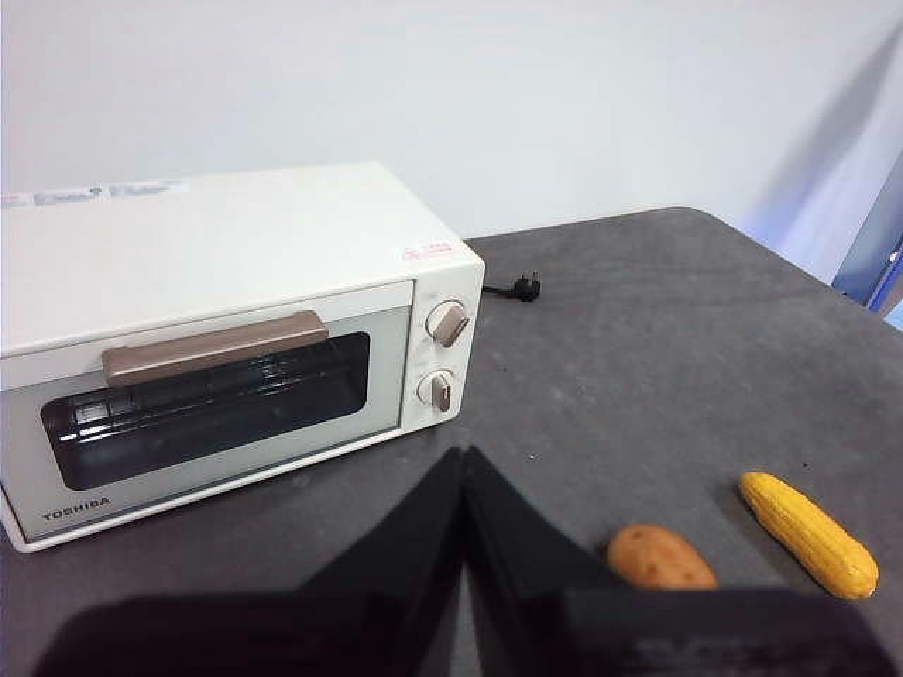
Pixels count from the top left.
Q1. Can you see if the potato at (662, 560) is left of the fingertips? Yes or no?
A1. no

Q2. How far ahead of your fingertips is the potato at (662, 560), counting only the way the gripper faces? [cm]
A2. 29.1 cm

